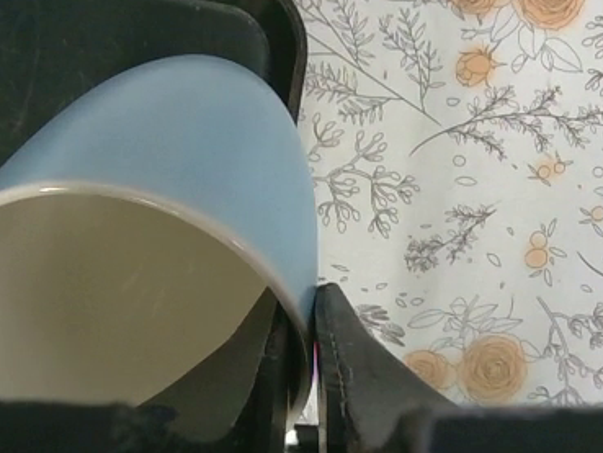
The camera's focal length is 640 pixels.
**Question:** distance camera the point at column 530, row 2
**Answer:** Approximately 0.323m.

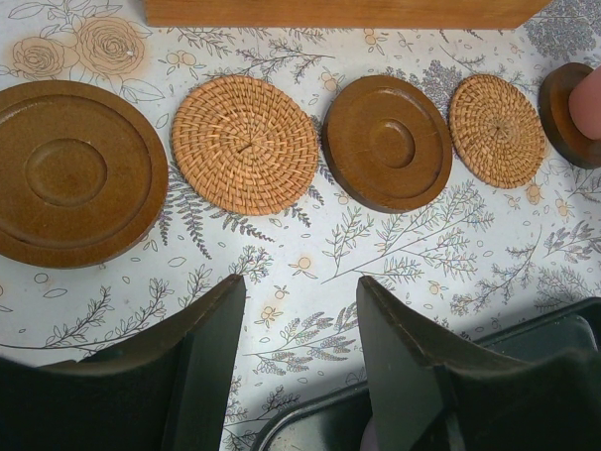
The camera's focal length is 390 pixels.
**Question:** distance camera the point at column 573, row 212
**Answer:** Approximately 0.360m.

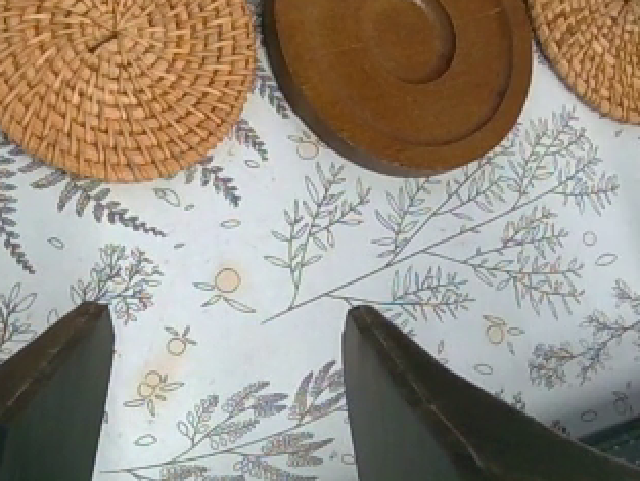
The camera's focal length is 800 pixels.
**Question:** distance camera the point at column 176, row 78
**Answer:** Approximately 0.259m.

